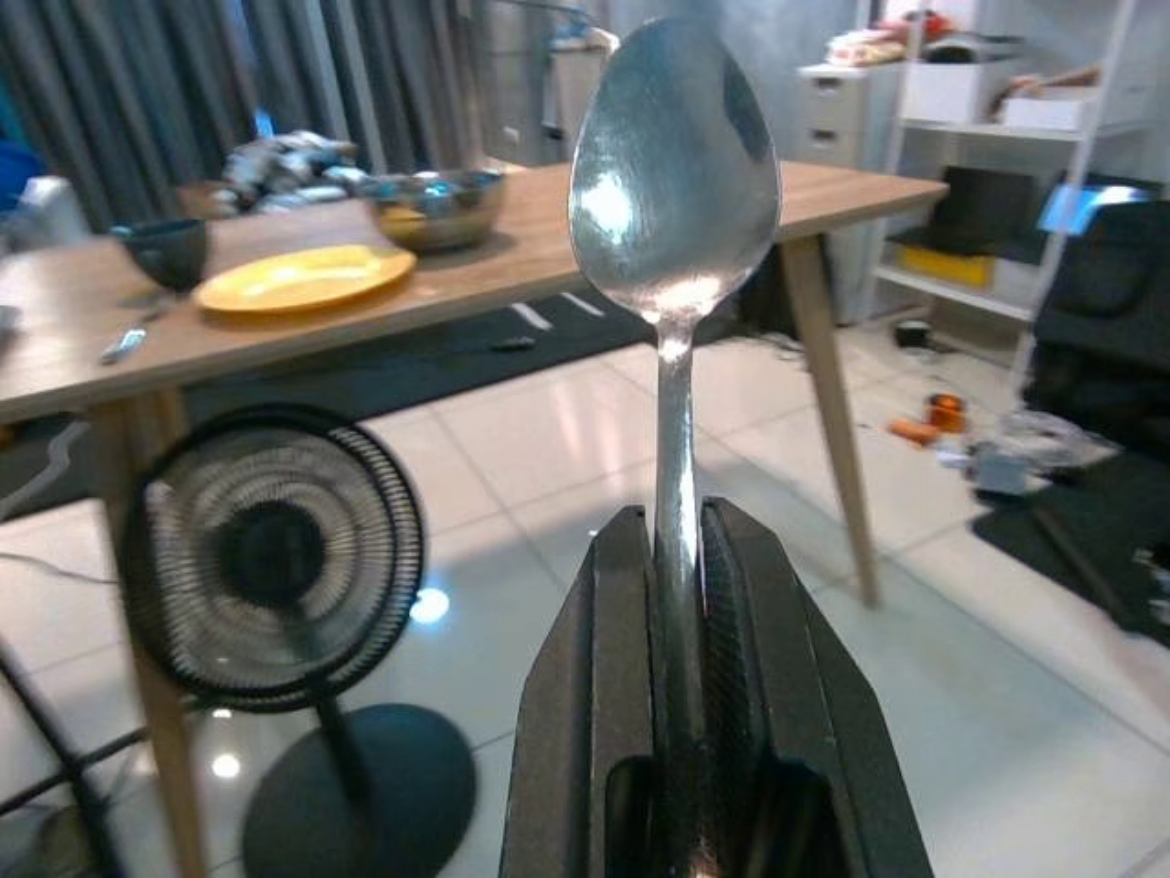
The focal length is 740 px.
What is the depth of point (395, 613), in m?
0.75
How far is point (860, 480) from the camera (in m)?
1.03
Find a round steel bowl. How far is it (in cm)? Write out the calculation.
Pixel: (432, 209)
Edges: (373, 215), (499, 206)
Size in the image = √((499 - 373)² + (215 - 206)²) = 126 px
Real size ≈ 12.9 cm
Distance = focal length × real size / size in the image = 740 × 12.9 / 126 = 75.8 cm
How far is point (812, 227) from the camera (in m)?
0.79
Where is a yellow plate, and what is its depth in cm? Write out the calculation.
Pixel: (311, 278)
Edges: (196, 296), (413, 263)
Size in the image = √((413 - 196)² + (296 - 263)²) = 219 px
Real size ≈ 19.9 cm
Distance = focal length × real size / size in the image = 740 × 19.9 / 219 = 67.2 cm
